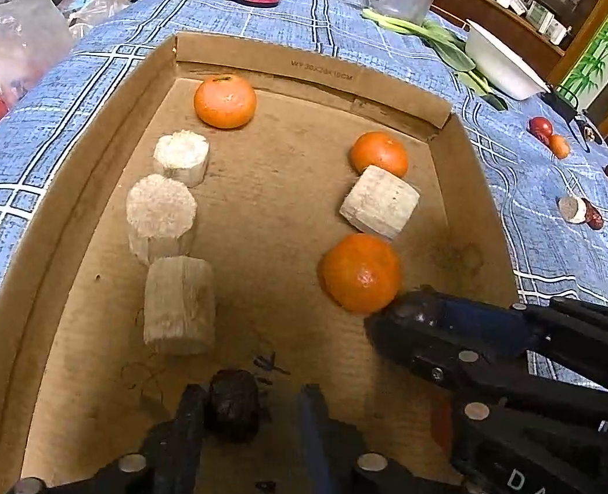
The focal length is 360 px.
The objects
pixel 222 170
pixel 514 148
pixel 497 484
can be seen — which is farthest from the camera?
pixel 514 148

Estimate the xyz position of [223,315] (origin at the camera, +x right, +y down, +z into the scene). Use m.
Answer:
(-0.032, 0.027, 0.138)

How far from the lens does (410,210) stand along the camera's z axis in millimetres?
164

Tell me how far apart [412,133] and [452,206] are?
72mm

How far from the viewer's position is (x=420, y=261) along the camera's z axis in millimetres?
188

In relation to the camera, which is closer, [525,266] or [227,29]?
[525,266]

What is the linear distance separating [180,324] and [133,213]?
0.163ft

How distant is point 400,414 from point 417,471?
0.090 feet

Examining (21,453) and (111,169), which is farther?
(111,169)

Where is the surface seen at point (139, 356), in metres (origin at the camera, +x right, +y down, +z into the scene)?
(-0.062, 0.040, 0.120)

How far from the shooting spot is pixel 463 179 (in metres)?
0.214

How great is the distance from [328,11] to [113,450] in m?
0.486

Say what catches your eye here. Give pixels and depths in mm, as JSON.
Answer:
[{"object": "dark wrinkled date", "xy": [234, 413], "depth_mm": 106}, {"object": "shallow cardboard box", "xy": [313, 67], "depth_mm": 221}]

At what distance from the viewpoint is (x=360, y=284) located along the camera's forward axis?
14.0cm

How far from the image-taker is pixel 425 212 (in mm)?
213

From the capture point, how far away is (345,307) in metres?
0.149

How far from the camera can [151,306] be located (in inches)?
4.30

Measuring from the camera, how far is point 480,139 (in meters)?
0.295
